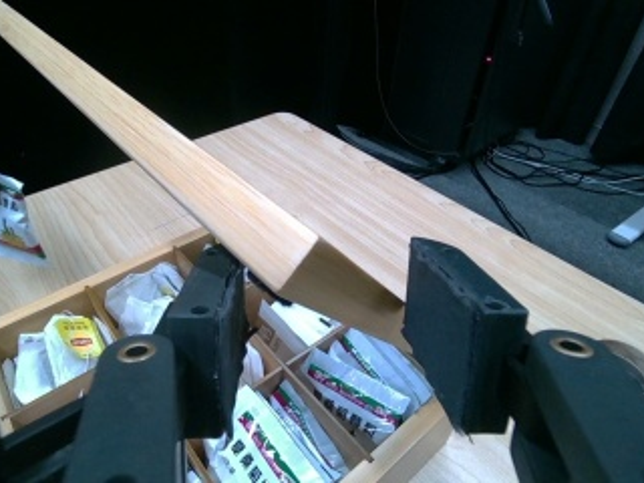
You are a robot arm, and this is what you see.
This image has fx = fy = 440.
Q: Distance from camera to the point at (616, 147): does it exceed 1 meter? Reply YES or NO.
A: YES
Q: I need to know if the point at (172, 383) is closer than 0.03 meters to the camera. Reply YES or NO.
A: NO
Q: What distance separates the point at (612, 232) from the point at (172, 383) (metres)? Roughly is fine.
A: Straight-line distance, the point at (612, 232) to the point at (172, 383): 1.8 meters.
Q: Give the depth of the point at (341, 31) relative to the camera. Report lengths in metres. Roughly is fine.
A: The camera sees the point at (341, 31) at a depth of 1.5 meters.
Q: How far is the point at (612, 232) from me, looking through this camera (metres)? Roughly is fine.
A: Relative to the camera, the point at (612, 232) sits at a depth of 1.6 meters.
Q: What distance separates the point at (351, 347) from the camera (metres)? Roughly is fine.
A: The distance from the camera to the point at (351, 347) is 0.3 meters.
